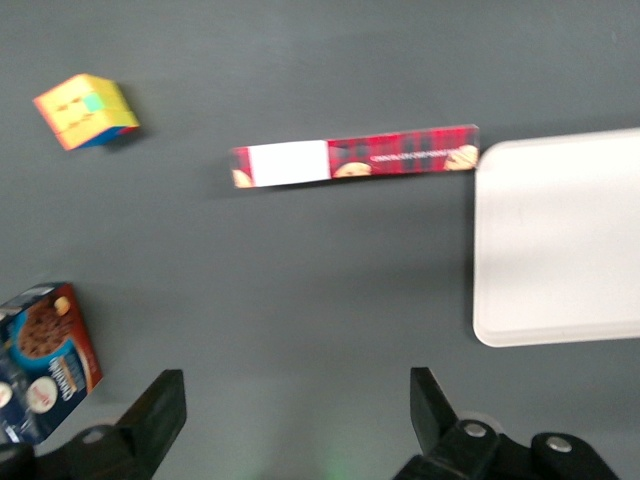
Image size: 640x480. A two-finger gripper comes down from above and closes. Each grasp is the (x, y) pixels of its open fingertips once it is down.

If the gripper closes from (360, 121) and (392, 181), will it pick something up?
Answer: Yes

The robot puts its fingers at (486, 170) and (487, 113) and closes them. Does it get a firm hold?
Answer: No

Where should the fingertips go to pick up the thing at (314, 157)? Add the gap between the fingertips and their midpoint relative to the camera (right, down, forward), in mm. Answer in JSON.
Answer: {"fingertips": [[350, 126], [354, 182]], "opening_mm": 56, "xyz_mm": [30, -92, 394]}

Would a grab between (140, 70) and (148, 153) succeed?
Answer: No

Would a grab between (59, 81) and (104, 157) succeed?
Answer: Yes

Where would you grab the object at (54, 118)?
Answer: [[68, 78], [118, 147]]

